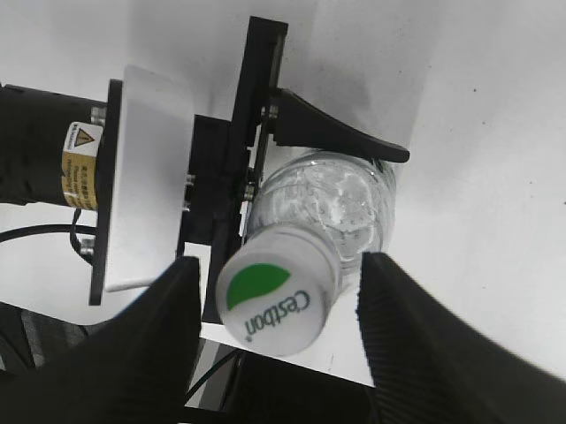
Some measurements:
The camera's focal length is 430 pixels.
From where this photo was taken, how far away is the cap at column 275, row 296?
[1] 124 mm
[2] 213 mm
1
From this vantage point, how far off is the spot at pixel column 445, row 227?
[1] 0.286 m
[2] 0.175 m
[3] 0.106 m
1
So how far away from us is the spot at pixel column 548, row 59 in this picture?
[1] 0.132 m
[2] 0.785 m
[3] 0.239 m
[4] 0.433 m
3
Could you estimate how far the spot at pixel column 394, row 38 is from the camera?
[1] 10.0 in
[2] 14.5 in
1
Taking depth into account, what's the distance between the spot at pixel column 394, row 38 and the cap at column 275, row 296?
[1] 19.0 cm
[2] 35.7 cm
1
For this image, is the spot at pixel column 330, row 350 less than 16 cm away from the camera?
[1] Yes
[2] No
2
